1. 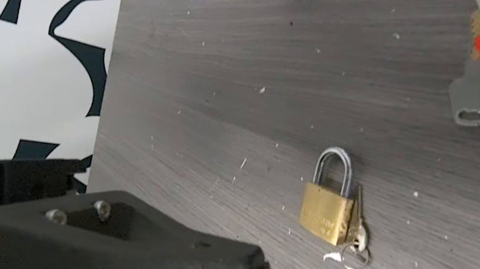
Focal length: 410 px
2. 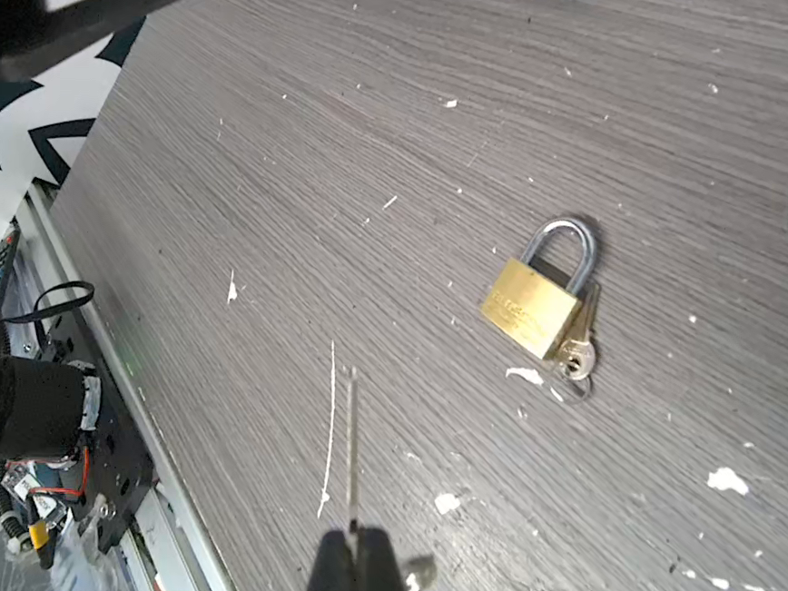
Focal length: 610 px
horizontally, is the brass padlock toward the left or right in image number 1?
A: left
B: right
B
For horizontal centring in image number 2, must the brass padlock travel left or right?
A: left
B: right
A
